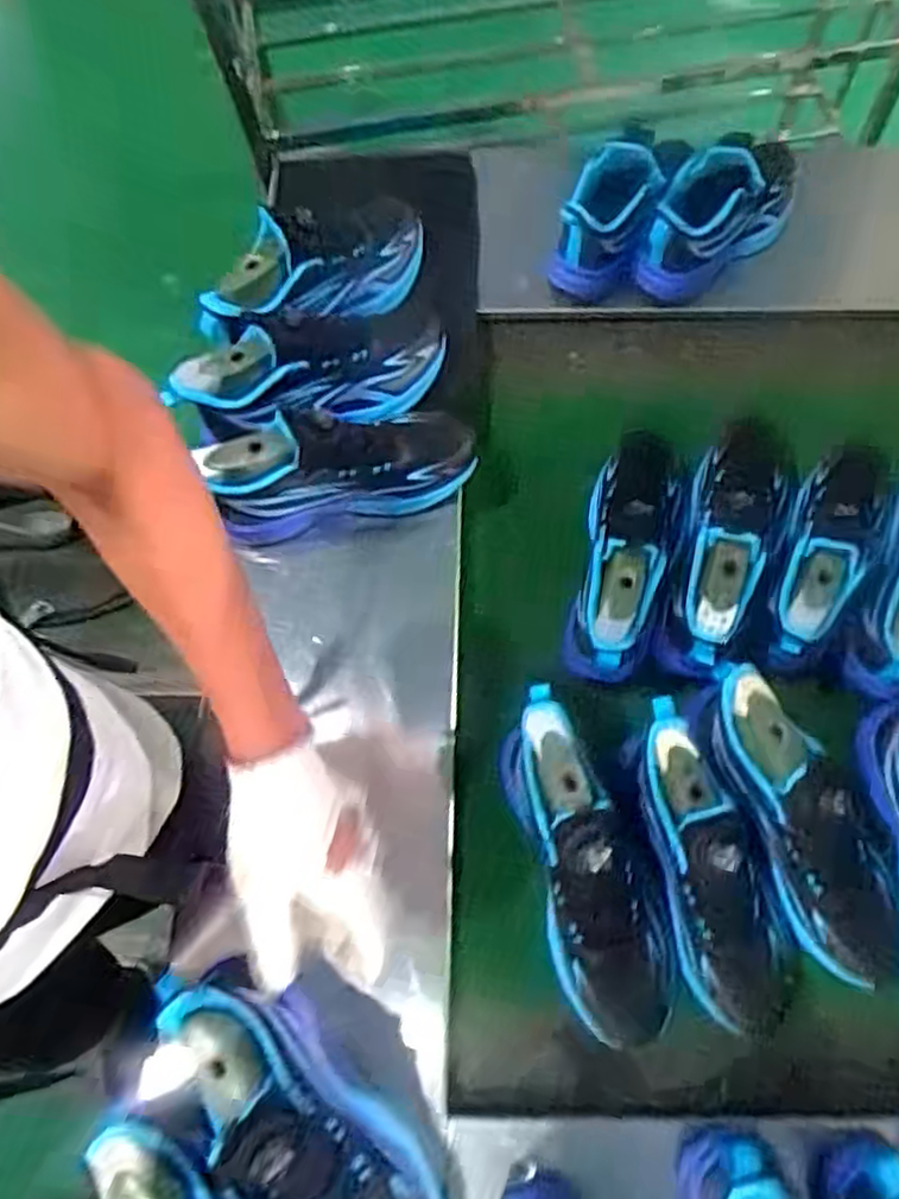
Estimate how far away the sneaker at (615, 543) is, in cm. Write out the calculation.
Opposite edges: (650, 431), (602, 683)
Physical size parallel to the image plane ~ 24.0 cm
Size in pixels = sqrt((650 - 602)**2 + (683 - 431)**2) = 257 px
Focal length ~ 800 px
Depth = focal length * physical size / size in pixels = 800 * 24.0 / 257 = 74.7 cm
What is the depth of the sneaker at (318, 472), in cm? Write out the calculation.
Opposite edges: (210, 493), (474, 435)
Physical size parallel to the image plane ~ 25.7 cm
Size in pixels = sqrt((474 - 210)**2 + (493 - 435)**2) = 270 px
Depth = focal length * physical size / size in pixels = 800 * 25.7 / 270 = 76.1 cm
